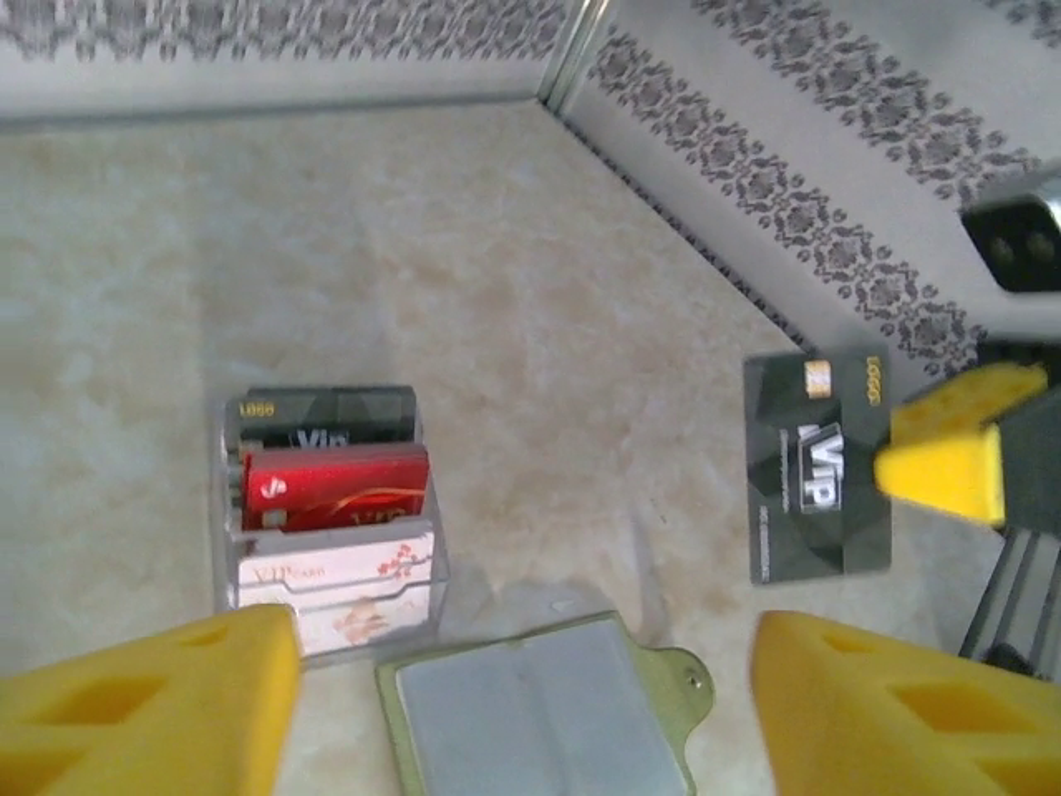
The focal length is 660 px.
Sliding the dark grey VIP card near <816, 410> over to the card holder near <362, 587> would move it in the image in this vertical direction: down.
The card holder near <362, 587> is placed, relative to the dark grey VIP card near <816, 410>, to the left in this shot.
From the camera's view, relative to the dark grey VIP card near <816, 410>, the red credit card near <358, 485> is on the left.
